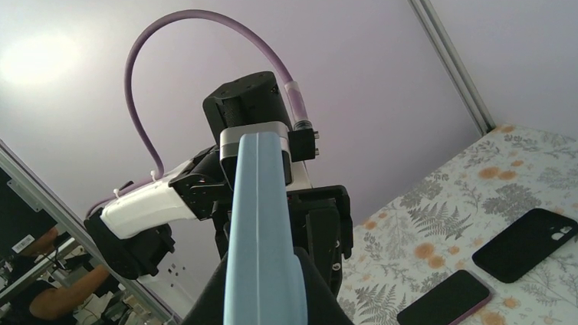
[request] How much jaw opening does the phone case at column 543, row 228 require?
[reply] approximately 7.4 centimeters
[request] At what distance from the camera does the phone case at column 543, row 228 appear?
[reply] approximately 53.9 centimeters
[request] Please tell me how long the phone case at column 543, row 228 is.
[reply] approximately 15.3 centimeters
